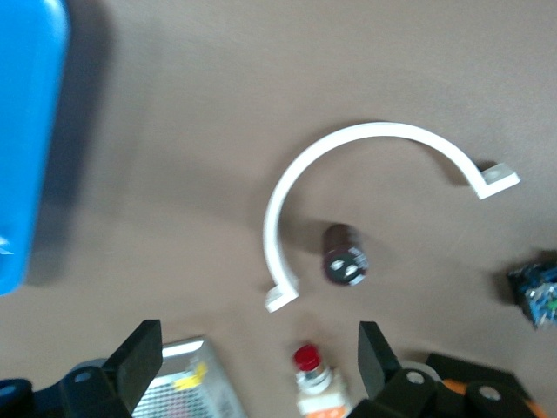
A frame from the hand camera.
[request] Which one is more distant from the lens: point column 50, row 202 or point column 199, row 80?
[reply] Point column 50, row 202.
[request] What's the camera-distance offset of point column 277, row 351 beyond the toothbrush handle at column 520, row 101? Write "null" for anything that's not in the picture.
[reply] null
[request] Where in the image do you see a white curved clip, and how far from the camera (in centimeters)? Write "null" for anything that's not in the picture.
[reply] column 325, row 144, 22.1 cm
